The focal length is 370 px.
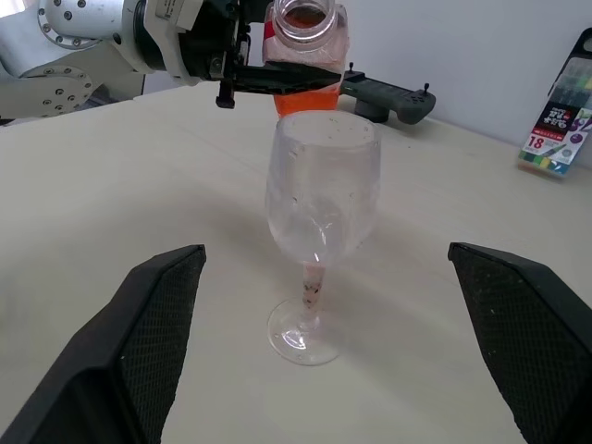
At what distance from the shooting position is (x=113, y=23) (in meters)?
0.244

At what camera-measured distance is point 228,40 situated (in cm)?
24.5

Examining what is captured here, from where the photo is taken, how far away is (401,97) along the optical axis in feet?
2.023

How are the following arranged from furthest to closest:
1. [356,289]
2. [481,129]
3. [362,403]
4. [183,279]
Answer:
[481,129], [356,289], [362,403], [183,279]

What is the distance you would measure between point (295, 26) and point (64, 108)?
194 millimetres

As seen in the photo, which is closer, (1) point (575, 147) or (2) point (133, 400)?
(2) point (133, 400)

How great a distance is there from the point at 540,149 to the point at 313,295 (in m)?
0.455

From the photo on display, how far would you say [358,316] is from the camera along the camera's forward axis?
309 mm

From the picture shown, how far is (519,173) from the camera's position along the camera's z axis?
54.5 centimetres

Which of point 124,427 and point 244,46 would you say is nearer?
point 124,427

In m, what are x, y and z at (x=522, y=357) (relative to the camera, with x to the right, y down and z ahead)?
(0.046, 0.027, 0.072)

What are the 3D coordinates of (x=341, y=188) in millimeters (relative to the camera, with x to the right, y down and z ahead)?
(27, -19, 204)

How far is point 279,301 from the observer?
31.9 centimetres

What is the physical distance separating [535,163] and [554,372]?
56.9 cm

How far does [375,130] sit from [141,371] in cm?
18.5

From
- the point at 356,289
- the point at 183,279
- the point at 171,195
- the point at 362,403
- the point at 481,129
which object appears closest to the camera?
the point at 183,279

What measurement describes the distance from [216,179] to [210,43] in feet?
0.815

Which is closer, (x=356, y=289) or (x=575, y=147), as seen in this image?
(x=356, y=289)

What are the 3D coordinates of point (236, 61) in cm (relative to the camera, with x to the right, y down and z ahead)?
(-4.0, -11.4, 25.5)

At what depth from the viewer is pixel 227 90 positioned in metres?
0.267

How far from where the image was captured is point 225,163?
1.700ft

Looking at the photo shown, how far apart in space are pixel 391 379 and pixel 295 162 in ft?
0.576

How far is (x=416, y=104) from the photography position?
0.590 meters
